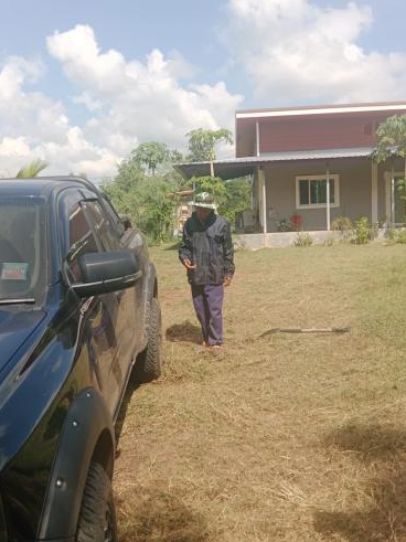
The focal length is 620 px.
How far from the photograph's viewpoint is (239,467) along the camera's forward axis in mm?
3758

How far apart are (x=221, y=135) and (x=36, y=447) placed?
28.6 m

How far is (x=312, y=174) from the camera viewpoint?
23.0 m

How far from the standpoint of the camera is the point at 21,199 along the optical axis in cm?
308

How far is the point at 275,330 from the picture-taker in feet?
24.2

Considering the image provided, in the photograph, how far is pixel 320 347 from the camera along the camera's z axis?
6530mm

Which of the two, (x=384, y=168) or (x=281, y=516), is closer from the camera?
(x=281, y=516)

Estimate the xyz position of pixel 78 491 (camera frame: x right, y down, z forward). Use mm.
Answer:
(-356, 632, 1775)

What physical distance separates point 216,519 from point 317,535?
515 mm

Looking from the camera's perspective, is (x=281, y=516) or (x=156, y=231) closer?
(x=281, y=516)

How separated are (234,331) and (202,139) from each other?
23976 millimetres

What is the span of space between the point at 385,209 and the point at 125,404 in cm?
1930

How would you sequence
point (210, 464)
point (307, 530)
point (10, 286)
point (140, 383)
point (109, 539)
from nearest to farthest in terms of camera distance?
point (109, 539)
point (10, 286)
point (307, 530)
point (210, 464)
point (140, 383)

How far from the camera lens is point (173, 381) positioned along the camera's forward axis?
5.59m

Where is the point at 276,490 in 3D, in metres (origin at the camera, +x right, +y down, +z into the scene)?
(0.41, 1.22, 3.43)

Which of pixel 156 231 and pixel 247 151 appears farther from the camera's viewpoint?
pixel 247 151

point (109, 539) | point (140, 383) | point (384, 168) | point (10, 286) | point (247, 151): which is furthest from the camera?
point (247, 151)

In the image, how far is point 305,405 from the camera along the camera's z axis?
4.77 m

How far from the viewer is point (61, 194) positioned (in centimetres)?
330

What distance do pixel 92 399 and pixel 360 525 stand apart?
5.34ft

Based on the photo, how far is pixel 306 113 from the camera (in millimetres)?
23950

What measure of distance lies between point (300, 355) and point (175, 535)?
343 cm

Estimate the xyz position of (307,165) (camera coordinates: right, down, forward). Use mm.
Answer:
(3785, -3842, 22588)
